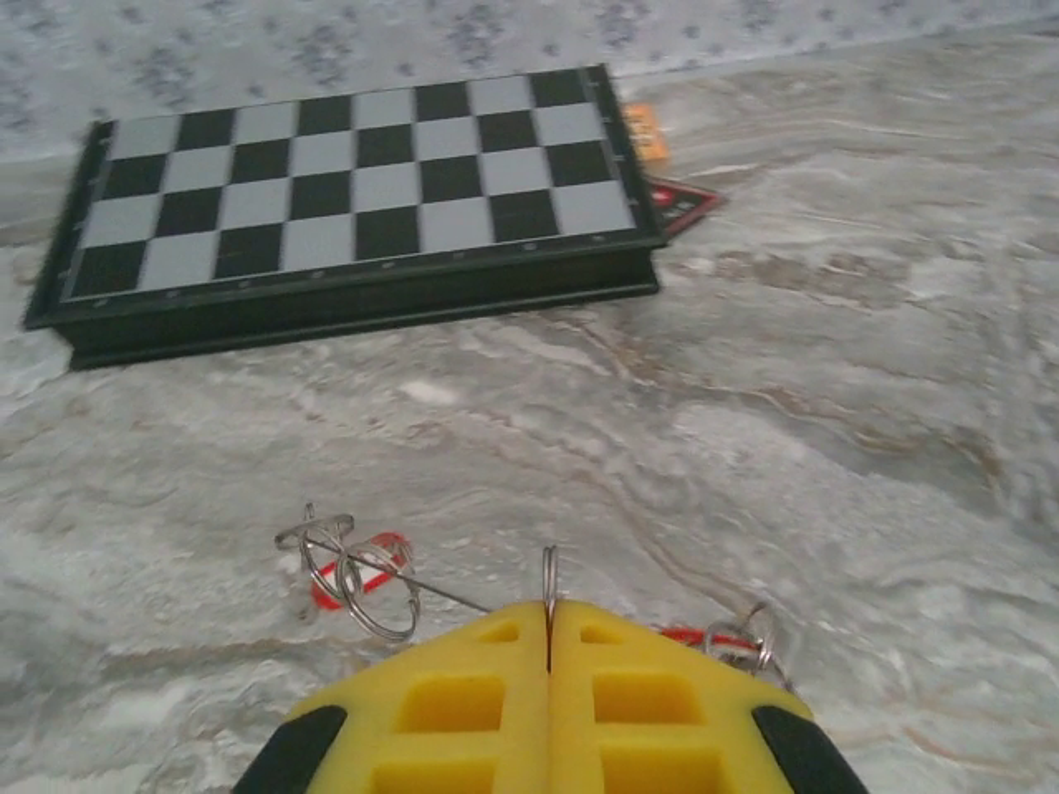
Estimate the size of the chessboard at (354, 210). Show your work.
Actual size ~ 35.1 cm
Opposite edges: (51, 250), (641, 173)
Size in pixels = sqrt((641 - 51)**2 + (250 - 173)**2) = 595 px
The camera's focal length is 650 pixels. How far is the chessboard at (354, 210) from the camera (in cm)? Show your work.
Depth = focal length * actual size / size in pixels = 650 * 35.1 / 595 = 38.3 cm
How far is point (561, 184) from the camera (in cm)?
39.1
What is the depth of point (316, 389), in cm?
36.8
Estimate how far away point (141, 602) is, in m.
0.307
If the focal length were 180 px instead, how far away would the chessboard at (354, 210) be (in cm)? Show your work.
Depth = focal length * actual size / size in pixels = 180 * 35.1 / 595 = 10.6 cm
